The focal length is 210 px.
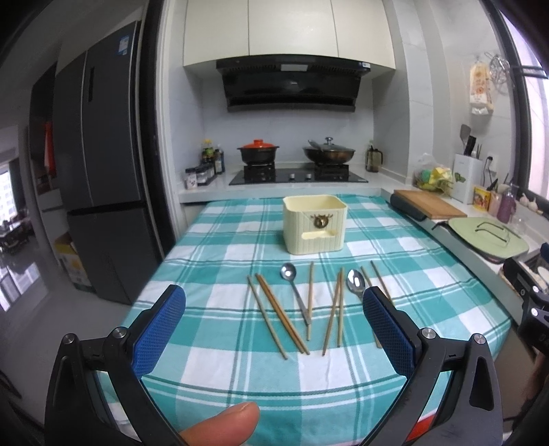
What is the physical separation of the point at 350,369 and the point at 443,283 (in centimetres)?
33.4

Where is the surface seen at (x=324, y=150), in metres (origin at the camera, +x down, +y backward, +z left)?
(-0.404, -1.043, -0.270)

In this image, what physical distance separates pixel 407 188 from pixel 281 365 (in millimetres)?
1072

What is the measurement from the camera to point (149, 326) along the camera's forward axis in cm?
7.0

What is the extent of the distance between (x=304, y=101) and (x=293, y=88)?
0.118 m

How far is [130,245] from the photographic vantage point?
1015 mm

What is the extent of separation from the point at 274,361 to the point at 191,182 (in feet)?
3.054

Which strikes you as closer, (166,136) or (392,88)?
(166,136)

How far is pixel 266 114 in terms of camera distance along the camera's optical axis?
131.4 cm

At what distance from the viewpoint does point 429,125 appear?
2.828 ft

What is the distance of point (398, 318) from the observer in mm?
75

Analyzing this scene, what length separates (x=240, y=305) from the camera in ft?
1.269

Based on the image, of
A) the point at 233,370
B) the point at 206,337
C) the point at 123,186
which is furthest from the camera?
the point at 123,186

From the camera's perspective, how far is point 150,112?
0.726 metres

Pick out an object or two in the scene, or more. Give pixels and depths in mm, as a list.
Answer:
- cream holder (314, 224): 513 mm
- chopsticks (281, 314): 359 mm

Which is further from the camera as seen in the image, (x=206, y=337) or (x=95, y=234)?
(x=95, y=234)

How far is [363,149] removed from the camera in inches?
55.08

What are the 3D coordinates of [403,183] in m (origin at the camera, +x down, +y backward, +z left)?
(-0.251, -1.032, -0.749)
